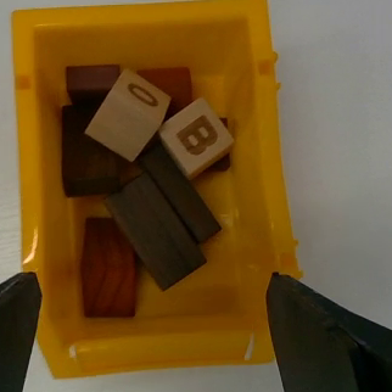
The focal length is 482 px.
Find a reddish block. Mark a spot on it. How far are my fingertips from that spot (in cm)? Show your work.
Where the fingertips would meet: at (150, 284), depth ≈ 14.9 cm
Reddish block: at (109, 274), depth ≈ 25.8 cm
Ahead = object depth - fingertip depth = 25.8 - 14.9 = 10.9 cm
Right of the fingertips ≈ -2.2 cm
Down from the fingertips ≈ 1.0 cm
Total distance = √(ahead² + right² + down²) = √(10.9² + (-2.2)² + 1.0²) = 11.2 cm
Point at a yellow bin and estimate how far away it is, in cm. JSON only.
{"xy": [35, 171], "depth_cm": 21.3}
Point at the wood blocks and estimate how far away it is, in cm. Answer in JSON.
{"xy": [142, 189], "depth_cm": 25.4}
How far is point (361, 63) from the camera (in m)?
0.295
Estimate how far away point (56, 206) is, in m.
0.237
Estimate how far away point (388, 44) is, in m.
0.296
